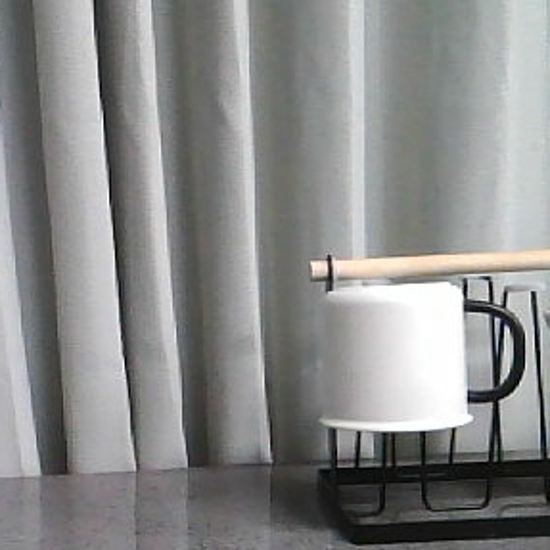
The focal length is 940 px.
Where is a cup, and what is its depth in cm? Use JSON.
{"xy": [393, 338], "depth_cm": 56.7}
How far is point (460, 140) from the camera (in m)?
0.77
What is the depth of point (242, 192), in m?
0.77
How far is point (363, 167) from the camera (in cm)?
77.7
